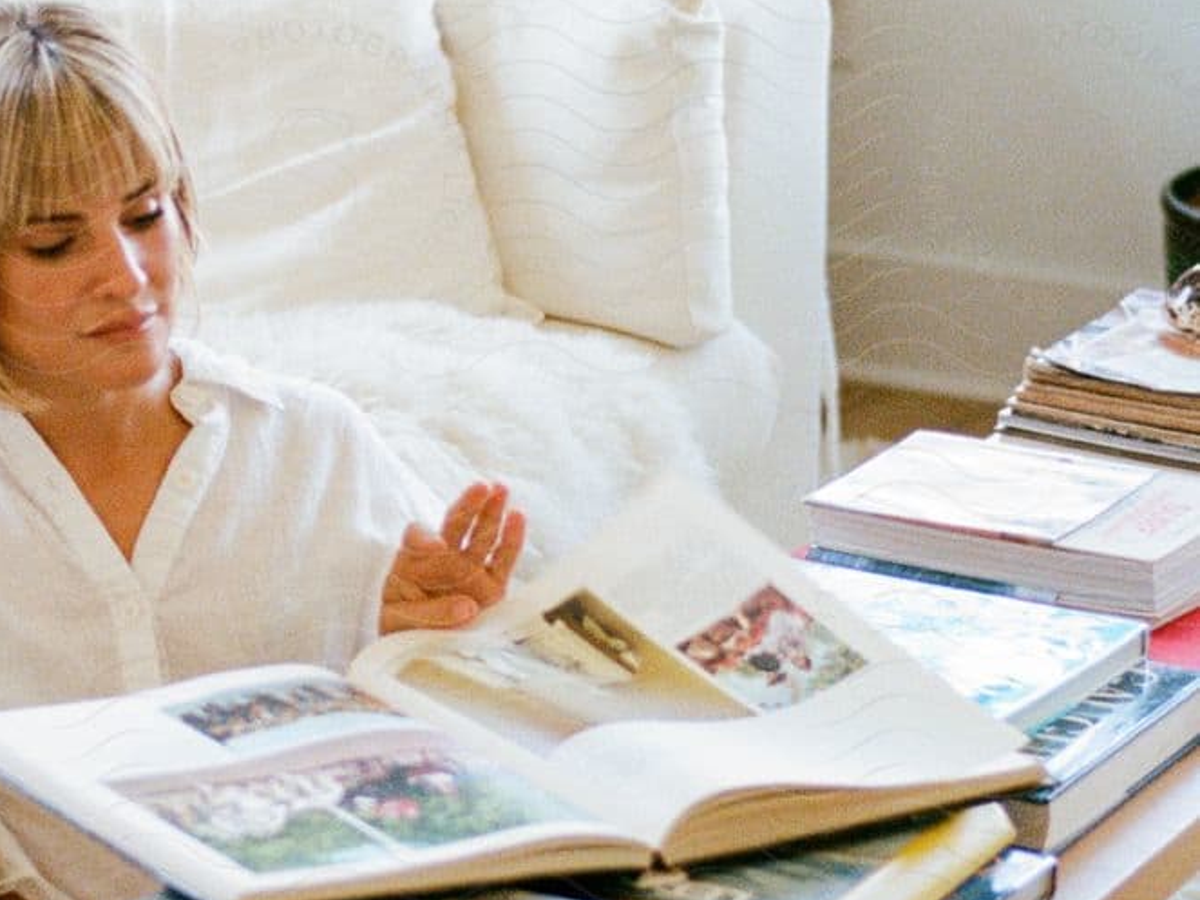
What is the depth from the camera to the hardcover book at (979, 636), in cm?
203.1
